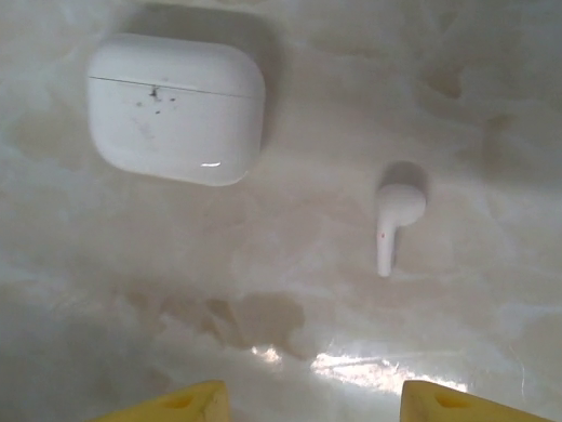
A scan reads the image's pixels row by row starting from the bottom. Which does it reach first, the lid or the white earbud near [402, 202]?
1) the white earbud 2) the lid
1
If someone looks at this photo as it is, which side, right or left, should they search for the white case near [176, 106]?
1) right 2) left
2
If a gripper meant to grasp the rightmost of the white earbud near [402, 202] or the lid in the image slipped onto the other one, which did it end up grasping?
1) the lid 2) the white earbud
1
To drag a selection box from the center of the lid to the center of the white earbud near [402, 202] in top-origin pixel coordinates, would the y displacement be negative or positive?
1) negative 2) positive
2
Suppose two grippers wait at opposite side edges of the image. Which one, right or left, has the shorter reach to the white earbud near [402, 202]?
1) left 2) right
2
